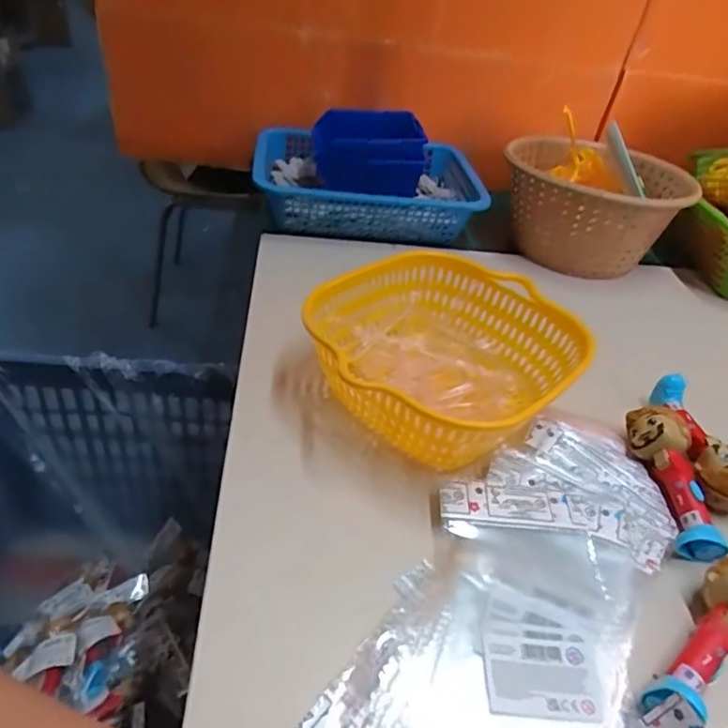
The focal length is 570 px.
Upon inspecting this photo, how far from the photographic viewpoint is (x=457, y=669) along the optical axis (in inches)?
12.28

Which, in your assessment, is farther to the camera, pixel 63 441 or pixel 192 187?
pixel 192 187

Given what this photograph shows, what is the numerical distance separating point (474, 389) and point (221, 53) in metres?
0.482

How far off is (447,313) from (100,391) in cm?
69.5

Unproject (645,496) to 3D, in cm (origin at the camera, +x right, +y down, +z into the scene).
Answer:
(21.1, 9.9, 43.0)

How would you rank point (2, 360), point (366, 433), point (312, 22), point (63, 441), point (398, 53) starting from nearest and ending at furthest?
1. point (366, 433)
2. point (312, 22)
3. point (398, 53)
4. point (2, 360)
5. point (63, 441)

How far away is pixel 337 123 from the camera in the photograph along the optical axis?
755 millimetres

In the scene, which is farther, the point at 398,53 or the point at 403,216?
the point at 398,53

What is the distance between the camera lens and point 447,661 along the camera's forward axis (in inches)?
12.43

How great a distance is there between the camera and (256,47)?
0.675m

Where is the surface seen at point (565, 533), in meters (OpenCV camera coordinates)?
(0.134, 0.113, 0.382)

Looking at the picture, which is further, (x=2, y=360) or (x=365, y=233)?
(x=2, y=360)

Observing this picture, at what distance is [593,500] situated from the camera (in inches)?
15.99

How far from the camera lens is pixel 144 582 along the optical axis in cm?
91.9

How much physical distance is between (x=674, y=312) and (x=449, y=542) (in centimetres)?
47.0

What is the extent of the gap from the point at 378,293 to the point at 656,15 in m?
0.580

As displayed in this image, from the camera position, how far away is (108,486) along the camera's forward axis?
111.1cm

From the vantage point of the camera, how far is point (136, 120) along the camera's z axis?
82.2 cm

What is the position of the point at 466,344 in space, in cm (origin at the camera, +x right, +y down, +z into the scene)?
(9.4, -1.8, 52.6)

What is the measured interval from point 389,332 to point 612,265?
337mm

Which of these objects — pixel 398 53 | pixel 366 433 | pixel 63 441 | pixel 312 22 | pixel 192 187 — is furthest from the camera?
pixel 192 187

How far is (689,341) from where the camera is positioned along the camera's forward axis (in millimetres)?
680

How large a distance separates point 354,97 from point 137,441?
2.338 feet
